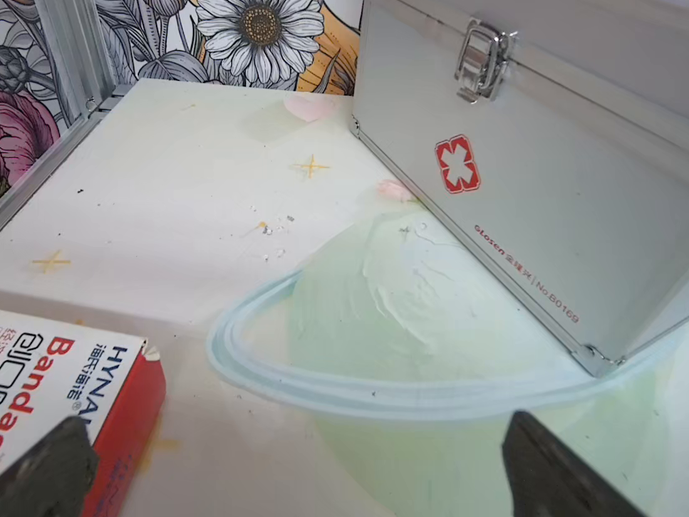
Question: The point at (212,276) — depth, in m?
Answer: 0.260 metres

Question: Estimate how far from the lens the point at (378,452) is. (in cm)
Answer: 20.6 centimetres

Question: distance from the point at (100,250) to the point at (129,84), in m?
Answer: 0.261 metres

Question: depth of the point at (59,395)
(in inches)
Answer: 6.2 inches

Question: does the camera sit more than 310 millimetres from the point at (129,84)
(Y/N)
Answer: Y

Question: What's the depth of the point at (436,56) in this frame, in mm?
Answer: 257 millimetres

